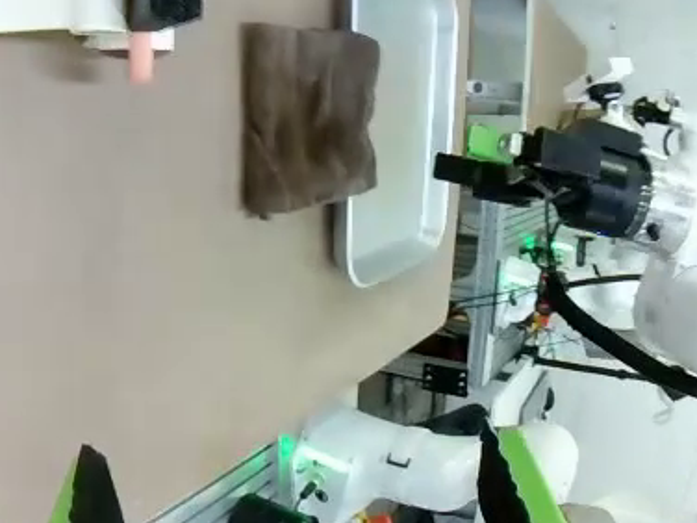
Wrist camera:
<question>the cloth at pixel (308, 115) further from lens than the tray at pixel (408, 104)
True or false?</question>
<answer>false</answer>
<question>Camera-to-pixel (240, 221) range, in cm?</question>
<answer>around 54.3 cm</answer>
<question>Let me know the depth of pixel (329, 91). Use cm.</question>
<answer>around 57.7 cm</answer>
<question>Between pixel (582, 425) and the tray at pixel (408, 104), how far is it, in cm?</question>
<answer>around 350.8 cm</answer>
<question>Is pixel (582, 425) less than 700 cm from the camera? True or false?</question>
<answer>true</answer>
<question>The cloth at pixel (308, 115) to pixel (160, 227), how far, in cm?</question>
<answer>around 17.7 cm</answer>
